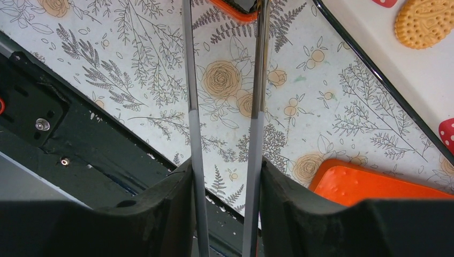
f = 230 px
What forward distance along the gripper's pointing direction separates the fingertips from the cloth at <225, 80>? 4.4 in
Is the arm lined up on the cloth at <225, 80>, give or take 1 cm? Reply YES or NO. NO
